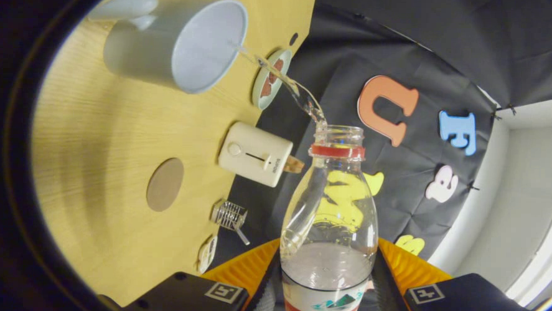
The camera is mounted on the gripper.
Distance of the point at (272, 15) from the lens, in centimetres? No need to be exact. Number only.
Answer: 35
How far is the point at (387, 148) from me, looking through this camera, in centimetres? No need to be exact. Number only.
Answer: 86
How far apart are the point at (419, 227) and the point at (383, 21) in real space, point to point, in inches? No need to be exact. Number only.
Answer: 52
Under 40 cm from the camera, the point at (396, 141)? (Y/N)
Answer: N.
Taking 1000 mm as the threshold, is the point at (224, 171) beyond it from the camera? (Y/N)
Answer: N.
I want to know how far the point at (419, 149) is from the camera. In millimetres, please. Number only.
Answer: 864
